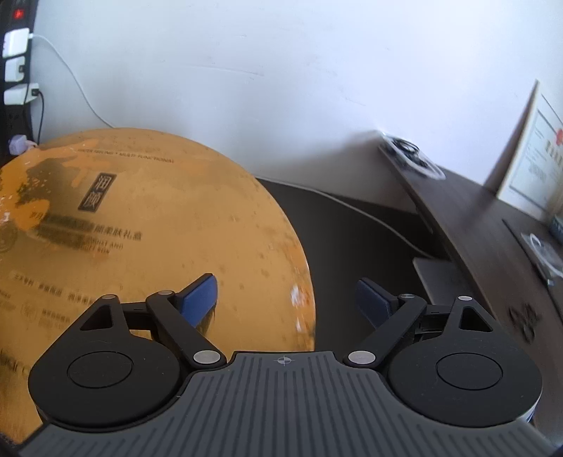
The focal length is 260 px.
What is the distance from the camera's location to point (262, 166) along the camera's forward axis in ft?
1.518

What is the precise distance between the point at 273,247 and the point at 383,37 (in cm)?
37.2

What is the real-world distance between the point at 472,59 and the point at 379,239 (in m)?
0.394

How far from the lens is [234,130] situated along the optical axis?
41.7 cm

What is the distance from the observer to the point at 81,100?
1.106 feet

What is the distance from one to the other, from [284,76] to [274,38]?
6.5cm

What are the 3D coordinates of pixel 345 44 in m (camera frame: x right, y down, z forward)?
(0.089, -0.279, 0.330)

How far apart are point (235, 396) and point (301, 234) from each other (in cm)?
34.5

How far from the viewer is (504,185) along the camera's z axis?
0.450 meters

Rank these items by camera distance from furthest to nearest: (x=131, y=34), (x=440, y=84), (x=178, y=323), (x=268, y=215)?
(x=440, y=84), (x=131, y=34), (x=268, y=215), (x=178, y=323)

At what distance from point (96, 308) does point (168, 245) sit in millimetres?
102

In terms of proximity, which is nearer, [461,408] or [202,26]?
[461,408]

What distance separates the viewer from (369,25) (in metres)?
0.306

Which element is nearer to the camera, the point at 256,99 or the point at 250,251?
the point at 250,251

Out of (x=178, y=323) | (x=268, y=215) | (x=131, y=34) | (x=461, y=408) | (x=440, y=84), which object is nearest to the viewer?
(x=461, y=408)

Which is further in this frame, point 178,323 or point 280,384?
point 178,323

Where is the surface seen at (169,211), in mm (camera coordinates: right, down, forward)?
(-96, -11, 195)

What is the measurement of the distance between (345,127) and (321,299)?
11.23 inches

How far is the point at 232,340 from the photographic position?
0.140 metres

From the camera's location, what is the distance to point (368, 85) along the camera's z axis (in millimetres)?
371

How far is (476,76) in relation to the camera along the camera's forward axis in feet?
1.105

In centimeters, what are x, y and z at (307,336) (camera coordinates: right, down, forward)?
(1.2, 7.2, 15.8)

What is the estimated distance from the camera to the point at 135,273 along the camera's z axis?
150 mm
